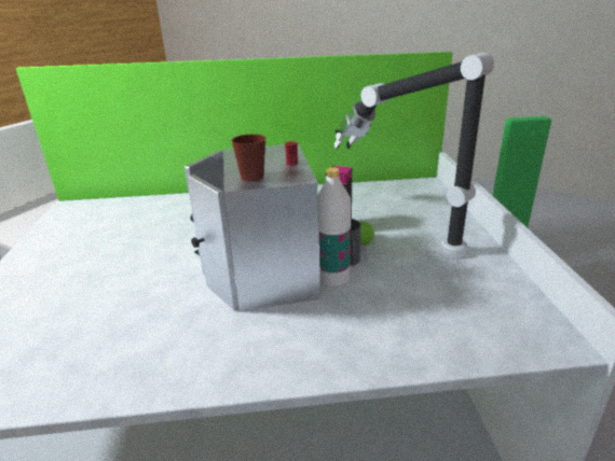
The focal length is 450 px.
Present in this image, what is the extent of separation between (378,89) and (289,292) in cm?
60.7

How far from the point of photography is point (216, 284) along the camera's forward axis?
3.762 feet

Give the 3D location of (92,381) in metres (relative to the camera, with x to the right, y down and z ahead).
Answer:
(-0.438, 0.308, 0.937)

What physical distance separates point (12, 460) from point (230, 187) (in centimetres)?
128.4

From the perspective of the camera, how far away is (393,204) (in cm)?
161.2

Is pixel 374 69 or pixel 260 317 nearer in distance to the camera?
pixel 260 317

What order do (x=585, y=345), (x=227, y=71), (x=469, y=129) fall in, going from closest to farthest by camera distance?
1. (x=585, y=345)
2. (x=469, y=129)
3. (x=227, y=71)

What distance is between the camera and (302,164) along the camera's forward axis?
1.095 m

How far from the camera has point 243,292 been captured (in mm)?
1093

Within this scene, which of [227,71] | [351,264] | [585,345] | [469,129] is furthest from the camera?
[227,71]

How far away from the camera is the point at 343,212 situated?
109.6cm

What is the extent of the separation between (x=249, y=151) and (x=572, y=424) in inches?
38.88

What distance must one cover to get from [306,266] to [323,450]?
2.504ft

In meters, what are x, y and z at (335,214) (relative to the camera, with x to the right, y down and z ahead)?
(0.067, -0.038, 1.091)

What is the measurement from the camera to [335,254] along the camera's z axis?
114.7 cm

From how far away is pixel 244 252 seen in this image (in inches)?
40.98

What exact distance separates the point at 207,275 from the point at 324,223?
13.08 inches

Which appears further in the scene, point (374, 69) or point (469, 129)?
point (374, 69)

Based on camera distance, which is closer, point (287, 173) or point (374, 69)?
point (287, 173)

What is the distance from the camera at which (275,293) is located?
3.644 feet

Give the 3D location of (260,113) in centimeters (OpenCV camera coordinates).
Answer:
(-17.5, -43.5, 166.9)

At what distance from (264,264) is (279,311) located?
0.131m

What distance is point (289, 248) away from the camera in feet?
3.464
